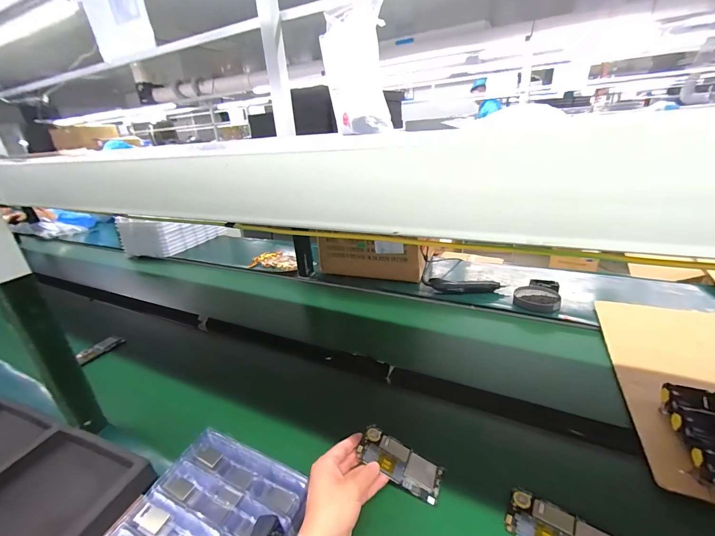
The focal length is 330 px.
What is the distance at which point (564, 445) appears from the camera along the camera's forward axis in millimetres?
540

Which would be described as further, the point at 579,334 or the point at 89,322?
the point at 89,322

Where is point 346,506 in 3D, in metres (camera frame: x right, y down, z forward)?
(-0.013, 0.282, 0.390)

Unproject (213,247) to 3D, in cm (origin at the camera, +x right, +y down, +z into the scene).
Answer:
(-75.6, -10.8, 173.1)

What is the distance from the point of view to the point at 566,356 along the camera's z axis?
80.6 cm

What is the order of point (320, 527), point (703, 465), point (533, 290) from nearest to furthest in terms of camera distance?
1. point (320, 527)
2. point (703, 465)
3. point (533, 290)

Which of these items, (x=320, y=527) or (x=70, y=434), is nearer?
(x=320, y=527)

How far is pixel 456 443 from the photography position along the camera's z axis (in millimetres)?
615

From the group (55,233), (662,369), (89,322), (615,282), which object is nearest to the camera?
(662,369)

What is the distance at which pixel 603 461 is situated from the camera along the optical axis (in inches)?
19.82

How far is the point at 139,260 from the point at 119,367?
856mm

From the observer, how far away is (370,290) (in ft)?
3.609

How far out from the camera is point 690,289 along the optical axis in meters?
0.921

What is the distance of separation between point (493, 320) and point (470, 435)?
40.6 cm

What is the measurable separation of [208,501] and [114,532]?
0.366 feet

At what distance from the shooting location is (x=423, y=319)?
1.053 m

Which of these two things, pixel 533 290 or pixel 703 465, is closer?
pixel 703 465

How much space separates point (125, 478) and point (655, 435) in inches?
30.58

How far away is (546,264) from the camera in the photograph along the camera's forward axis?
2530mm

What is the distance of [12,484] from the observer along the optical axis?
48.9cm

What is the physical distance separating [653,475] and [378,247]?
757mm

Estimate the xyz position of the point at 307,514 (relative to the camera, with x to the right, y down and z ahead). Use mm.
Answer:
(-58, 290, 388)
